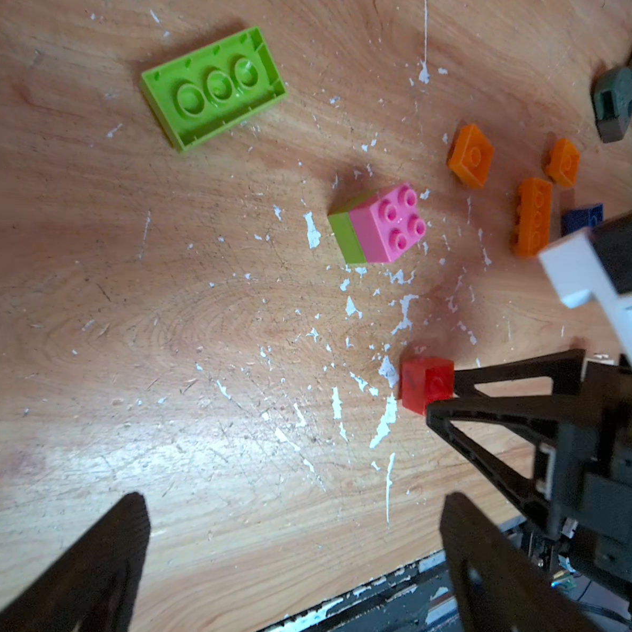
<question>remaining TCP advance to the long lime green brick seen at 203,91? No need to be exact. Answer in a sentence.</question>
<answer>Moving straight along its axis, the tool tip reaches the level of the long lime green brick seen at 203,91 after 5 inches.</answer>
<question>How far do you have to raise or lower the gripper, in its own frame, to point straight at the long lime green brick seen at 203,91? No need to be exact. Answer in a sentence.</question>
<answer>The up/down move of the end effector in its own frame that lines it up with the long lime green brick seen at 203,91 is 4 inches up.</answer>
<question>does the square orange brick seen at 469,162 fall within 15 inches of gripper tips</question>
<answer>Yes.</answer>
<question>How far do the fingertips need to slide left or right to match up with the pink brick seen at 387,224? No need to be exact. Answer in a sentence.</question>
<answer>The side-to-side move that centers the gripper on the pink brick seen at 387,224 is 2 inches right.</answer>
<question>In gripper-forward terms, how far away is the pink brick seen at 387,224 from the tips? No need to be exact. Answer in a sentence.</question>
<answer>Ignoring sideways offset, the pink brick seen at 387,224 is ahead of the fingertips along the approach axis by 5 inches.</answer>
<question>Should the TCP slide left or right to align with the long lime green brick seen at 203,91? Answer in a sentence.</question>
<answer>Compared with the jaws, the long lime green brick seen at 203,91 is off to the left.</answer>
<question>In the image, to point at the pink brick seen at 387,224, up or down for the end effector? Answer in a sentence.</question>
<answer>In the gripper's camera frame, the direction toward the pink brick seen at 387,224 is up.</answer>
